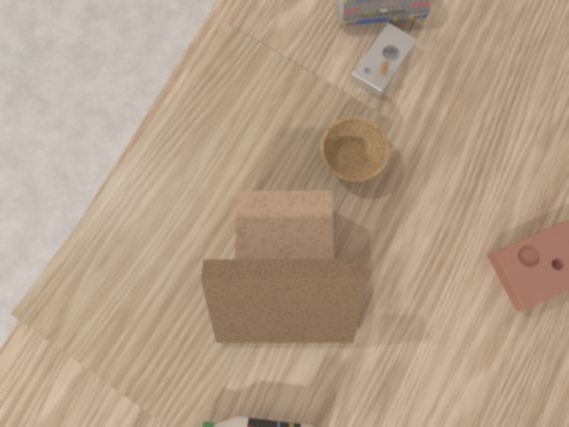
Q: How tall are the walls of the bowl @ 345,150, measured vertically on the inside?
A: around 3.1 cm
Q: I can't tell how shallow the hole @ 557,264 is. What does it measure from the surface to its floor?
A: around 1.4 cm
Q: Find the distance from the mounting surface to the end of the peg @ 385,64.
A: around 1.9 cm
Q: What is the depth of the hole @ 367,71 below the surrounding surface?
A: around 0.7 cm
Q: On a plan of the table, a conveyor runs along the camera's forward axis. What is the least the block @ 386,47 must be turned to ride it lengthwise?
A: around 34°
